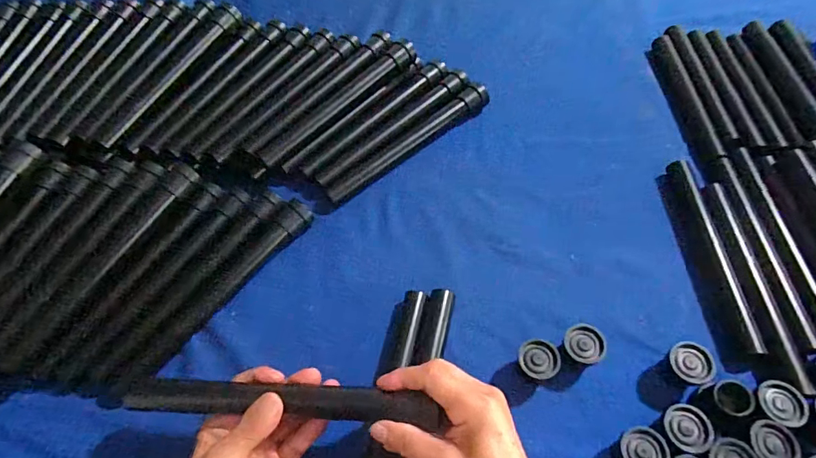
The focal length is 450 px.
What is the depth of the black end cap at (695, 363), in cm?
40.2
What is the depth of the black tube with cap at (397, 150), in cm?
56.5
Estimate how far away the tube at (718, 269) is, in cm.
46.7
